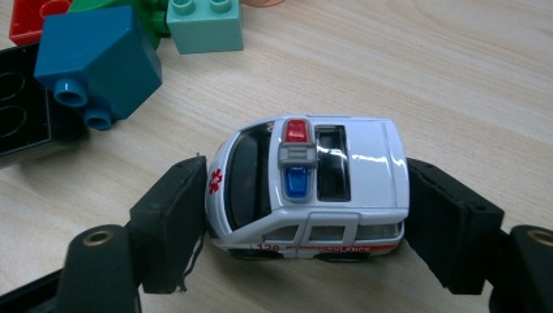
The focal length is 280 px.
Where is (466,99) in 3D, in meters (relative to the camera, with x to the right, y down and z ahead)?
(0.086, -0.026, 0.126)

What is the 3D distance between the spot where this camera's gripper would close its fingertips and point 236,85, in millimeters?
52

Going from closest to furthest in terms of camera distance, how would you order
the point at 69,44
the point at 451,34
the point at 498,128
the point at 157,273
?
the point at 157,273, the point at 69,44, the point at 498,128, the point at 451,34

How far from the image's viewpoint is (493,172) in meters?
0.111

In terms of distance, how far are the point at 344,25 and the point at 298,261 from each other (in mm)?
119

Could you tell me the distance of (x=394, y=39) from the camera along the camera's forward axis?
142mm

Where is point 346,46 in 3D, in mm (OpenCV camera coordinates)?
(35, -55, 140)

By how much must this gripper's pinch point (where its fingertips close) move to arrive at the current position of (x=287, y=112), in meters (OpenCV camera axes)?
(-0.004, -0.028, 0.011)

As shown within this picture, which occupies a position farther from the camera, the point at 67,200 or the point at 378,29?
the point at 378,29

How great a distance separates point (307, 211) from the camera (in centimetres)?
6.5

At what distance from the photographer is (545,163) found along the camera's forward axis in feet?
0.371

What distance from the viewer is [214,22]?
0.122 meters

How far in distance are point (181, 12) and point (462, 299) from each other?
0.151 meters

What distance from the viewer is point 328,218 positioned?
65 mm

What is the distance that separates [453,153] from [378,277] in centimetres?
6.0

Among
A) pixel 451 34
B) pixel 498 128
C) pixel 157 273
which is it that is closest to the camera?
pixel 157 273

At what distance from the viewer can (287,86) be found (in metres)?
0.129

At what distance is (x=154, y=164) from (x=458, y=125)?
0.419ft

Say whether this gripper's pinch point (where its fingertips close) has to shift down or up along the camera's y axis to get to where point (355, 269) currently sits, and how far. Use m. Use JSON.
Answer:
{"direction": "down", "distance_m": 0.030}

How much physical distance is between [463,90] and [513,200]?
52mm

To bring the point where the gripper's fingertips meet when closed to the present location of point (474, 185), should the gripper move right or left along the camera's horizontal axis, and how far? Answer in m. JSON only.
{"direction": "right", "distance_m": 0.068}

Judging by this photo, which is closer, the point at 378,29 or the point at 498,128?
the point at 498,128

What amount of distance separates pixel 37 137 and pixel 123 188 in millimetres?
31

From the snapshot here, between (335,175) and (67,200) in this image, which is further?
(67,200)

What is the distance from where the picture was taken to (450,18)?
0.149m

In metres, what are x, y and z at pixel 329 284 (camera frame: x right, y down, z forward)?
(0.018, 0.042, 0.094)

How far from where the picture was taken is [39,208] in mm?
104
